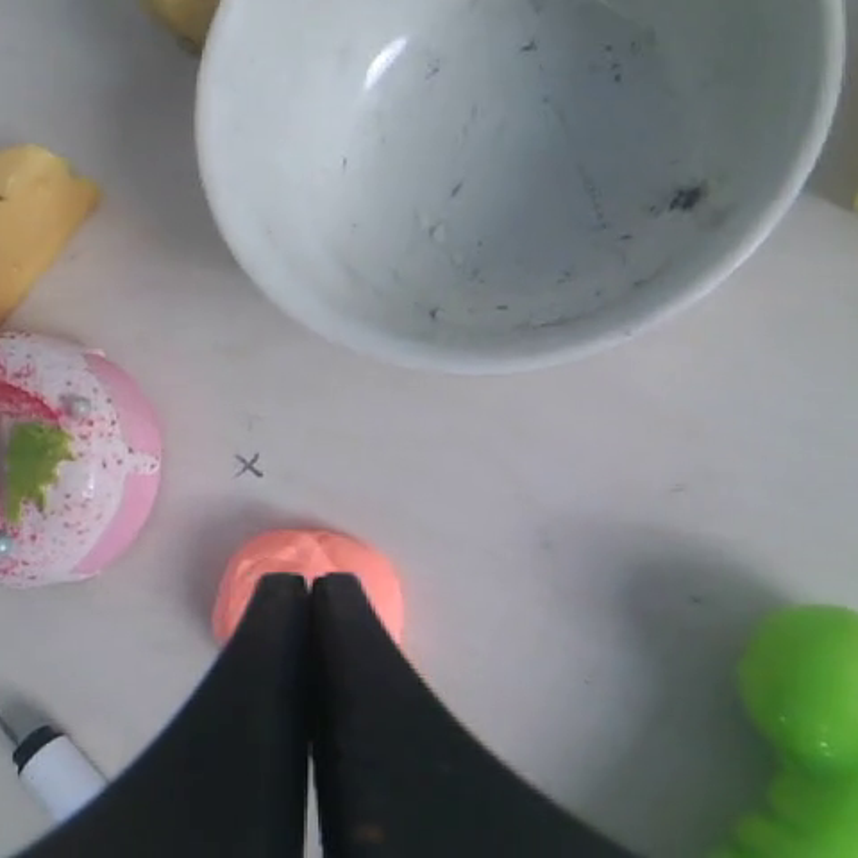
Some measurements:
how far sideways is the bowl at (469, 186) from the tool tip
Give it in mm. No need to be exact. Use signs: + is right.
42
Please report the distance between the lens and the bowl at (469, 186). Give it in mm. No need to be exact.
222
